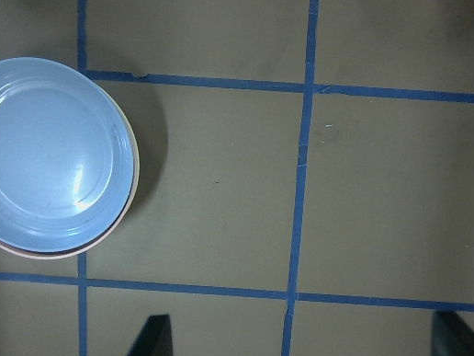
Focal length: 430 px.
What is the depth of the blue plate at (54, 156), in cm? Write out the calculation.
Actual span ≈ 19.9 cm
Edge pixels: (54, 63), (54, 252)
Apparent span = 252 − 63 = 189 px
Distance from the camera = focal length × actual span / apparent span = 430 × 19.9 / 189 = 45.3 cm
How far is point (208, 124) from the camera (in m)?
0.47
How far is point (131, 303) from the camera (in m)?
0.51
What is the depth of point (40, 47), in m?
0.46
